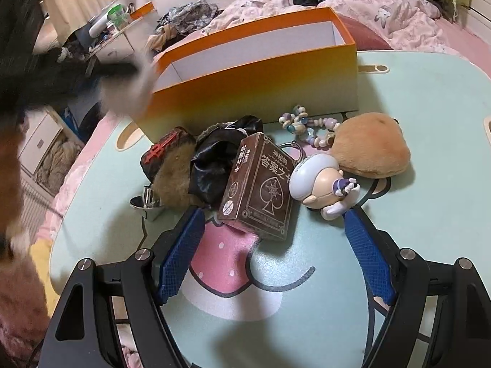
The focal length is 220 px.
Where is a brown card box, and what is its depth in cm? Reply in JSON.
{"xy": [257, 201], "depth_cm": 11.4}
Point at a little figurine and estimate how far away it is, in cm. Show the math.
Location: (317, 183)
Edges: (305, 205), (340, 170)
Size in pixels = √((340 - 305)² + (205 - 170)²) = 49 px
True size ≈ 2.9 cm
Distance = focal length × true size / size in pixels = 220 × 2.9 / 49 = 13.0 cm
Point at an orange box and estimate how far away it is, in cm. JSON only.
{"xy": [261, 68], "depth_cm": 16.0}
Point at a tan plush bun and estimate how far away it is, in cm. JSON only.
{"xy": [369, 147], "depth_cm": 12.7}
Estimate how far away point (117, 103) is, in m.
0.13
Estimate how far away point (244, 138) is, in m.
0.14
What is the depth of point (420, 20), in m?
0.48
